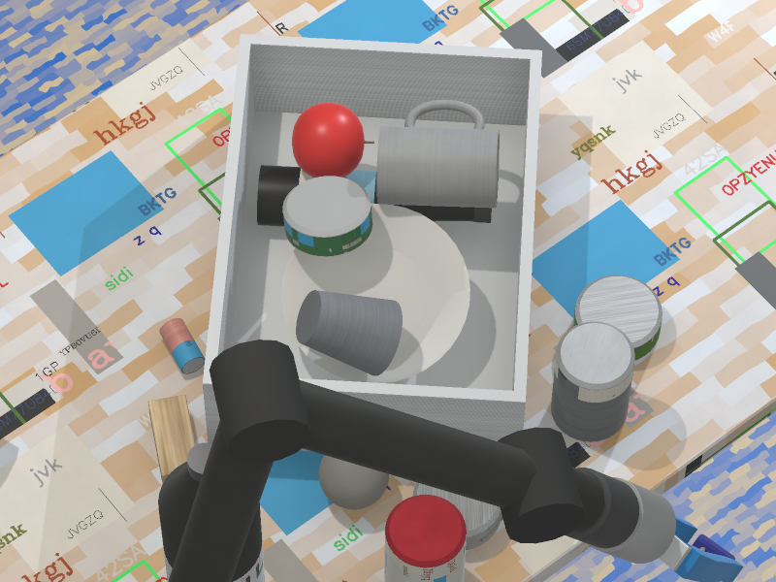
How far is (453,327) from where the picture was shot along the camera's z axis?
9.991ft

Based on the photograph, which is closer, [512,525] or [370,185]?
[512,525]

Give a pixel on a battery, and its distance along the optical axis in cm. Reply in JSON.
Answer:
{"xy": [182, 345], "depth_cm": 307.1}

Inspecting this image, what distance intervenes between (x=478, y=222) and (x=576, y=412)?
0.267m

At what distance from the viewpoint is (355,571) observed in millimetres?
2974

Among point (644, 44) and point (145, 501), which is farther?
point (644, 44)

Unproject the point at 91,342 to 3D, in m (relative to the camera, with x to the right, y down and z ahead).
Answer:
(-0.290, 0.051, 3.102)

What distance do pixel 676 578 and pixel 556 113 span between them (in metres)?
0.931

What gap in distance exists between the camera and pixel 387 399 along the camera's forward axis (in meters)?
2.944

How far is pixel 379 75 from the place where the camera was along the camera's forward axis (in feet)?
10.412

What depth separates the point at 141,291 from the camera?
10.277ft

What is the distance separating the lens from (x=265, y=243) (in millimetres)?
3158

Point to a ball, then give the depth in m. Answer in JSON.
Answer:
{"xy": [351, 483], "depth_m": 2.957}

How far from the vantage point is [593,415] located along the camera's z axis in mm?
2997

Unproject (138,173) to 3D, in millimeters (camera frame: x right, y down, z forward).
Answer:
(-253, -119, 3205)

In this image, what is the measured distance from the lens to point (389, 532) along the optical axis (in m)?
2.873

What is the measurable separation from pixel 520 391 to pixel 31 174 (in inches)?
23.25

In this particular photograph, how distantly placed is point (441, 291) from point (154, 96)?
1.313 ft

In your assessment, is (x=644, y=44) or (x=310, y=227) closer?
(x=310, y=227)
